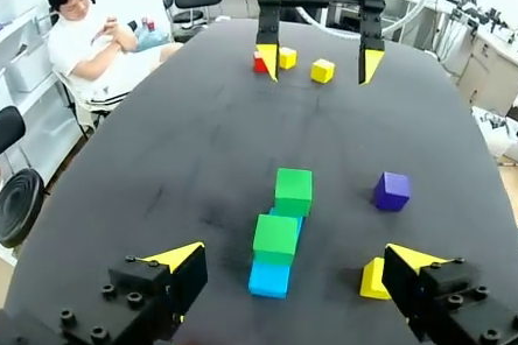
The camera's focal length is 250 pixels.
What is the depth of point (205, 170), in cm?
28.2
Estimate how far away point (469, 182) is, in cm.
30.3
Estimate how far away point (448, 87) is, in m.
0.495
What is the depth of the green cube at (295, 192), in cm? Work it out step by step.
Actual size ≈ 3.0 cm
Endpoints: (275, 191), (311, 193)
Size in the image = √((311 - 275)² + (193 - 191)²) = 36 px
Distance from the camera = focal length × actual size / size in the image = 250 × 3.0 / 36 = 20.8 cm
